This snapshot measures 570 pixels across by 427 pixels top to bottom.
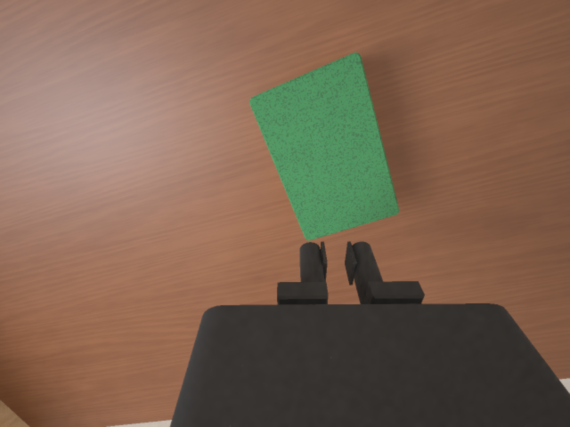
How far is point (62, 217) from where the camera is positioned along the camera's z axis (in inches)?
10.73

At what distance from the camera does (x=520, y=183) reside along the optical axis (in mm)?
225

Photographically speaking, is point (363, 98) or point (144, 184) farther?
point (144, 184)

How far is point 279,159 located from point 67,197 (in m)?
0.213

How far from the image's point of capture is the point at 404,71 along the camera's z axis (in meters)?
0.198

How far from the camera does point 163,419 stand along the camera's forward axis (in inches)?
16.04

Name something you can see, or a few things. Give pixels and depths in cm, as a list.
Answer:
- sponge (328, 148): 19.0 cm

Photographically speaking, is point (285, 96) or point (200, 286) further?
point (200, 286)

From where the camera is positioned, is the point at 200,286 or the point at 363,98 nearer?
the point at 363,98

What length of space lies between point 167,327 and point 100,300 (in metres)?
0.081

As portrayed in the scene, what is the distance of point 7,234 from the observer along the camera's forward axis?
286mm

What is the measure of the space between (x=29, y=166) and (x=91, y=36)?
134mm

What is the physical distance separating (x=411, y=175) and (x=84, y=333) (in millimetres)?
409

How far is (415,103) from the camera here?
0.677 feet

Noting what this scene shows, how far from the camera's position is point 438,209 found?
24.0 cm

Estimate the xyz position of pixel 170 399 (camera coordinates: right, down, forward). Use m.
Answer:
(-0.159, 0.259, 0.386)

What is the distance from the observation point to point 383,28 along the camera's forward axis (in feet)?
0.618

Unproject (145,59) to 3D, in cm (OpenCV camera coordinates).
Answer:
(-10.4, -11.5, 20.8)
